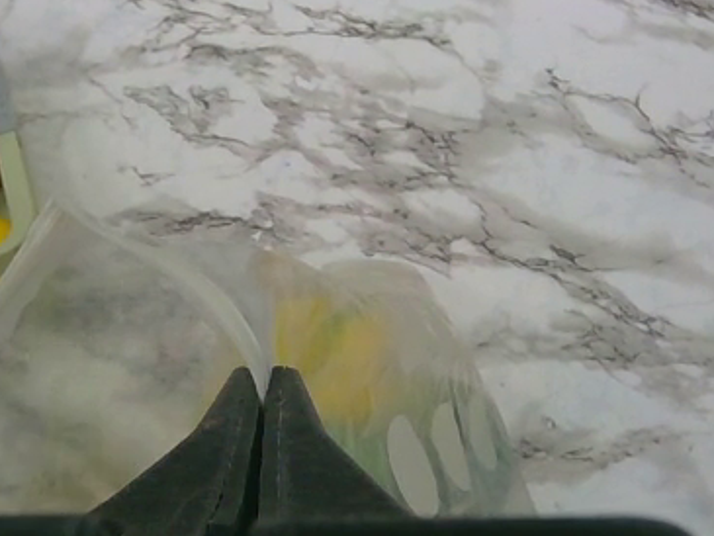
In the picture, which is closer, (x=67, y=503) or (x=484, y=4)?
(x=67, y=503)

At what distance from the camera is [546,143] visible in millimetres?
448

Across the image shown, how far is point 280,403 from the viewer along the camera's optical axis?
12.2cm

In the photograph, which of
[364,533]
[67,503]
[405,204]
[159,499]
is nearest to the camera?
[364,533]

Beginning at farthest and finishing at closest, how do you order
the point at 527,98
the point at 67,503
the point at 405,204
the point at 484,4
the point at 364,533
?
the point at 484,4 → the point at 527,98 → the point at 405,204 → the point at 67,503 → the point at 364,533

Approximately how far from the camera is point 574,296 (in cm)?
40.5

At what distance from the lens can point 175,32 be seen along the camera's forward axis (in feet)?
1.61

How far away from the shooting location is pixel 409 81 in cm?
46.9

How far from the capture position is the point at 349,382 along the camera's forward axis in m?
0.33

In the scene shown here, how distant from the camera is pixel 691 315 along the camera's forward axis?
0.40 m

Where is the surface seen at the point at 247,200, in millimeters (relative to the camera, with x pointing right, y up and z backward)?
(-62, 38, -432)

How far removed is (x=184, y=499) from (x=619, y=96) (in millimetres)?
434

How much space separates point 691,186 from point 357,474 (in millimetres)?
393

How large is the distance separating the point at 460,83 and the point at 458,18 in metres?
0.05

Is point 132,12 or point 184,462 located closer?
point 184,462

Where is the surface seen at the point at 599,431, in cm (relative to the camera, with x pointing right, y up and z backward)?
(11.5, -7.8, -37.3)

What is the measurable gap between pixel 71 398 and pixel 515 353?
22.5 cm

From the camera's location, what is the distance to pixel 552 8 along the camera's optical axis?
49.4 cm

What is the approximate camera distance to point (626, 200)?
0.43 metres

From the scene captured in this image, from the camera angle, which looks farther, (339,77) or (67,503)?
(339,77)

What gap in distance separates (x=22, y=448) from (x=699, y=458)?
0.33 metres

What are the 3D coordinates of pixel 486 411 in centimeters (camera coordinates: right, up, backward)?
(6.1, -6.8, -36.8)
